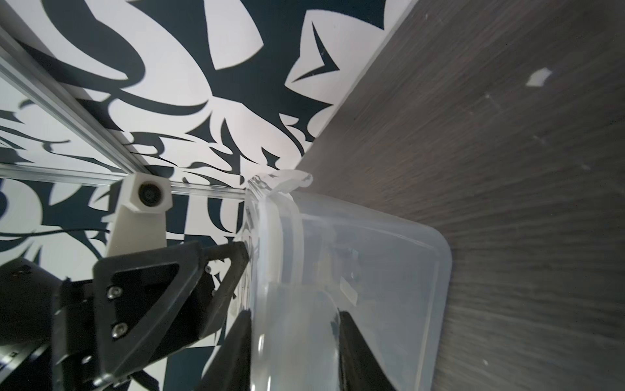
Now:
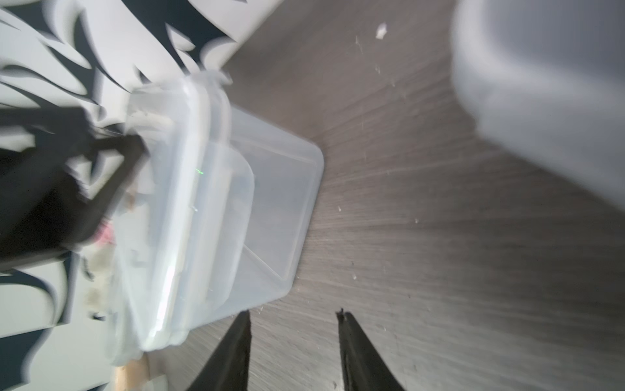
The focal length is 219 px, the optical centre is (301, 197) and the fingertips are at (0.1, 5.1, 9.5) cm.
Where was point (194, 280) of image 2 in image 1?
out of view
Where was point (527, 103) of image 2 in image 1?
out of view
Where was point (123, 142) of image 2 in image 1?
[231, 250]
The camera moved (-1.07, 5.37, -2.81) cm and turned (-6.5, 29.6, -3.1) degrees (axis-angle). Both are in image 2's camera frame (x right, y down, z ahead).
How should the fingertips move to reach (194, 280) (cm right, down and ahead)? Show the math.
Match in image 1: out of view, so can't triangulate
Depth by eye ≈ 12.6 cm
Right of the camera ≈ -6.2 cm
Down from the camera ≈ 4.5 cm
Offset = (right, down, depth) - fingertips = (-6.2, 4.5, 12.6) - (0.1, 5.1, 9.5) = (-6.3, -0.6, 3.1) cm
Would the fingertips close on that exact spot? no
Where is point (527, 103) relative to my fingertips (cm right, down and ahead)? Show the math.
Match in image 1: out of view, so can't triangulate
Depth by eye ≈ 10.3 cm
Right of the camera ≈ 10.6 cm
Down from the camera ≈ -4.1 cm
Offset = (right, down, depth) - fingertips = (10.6, -4.1, 10.3) - (0.1, 5.1, 9.5) = (10.5, -9.2, 0.8) cm
Would the fingertips close on that exact spot? no
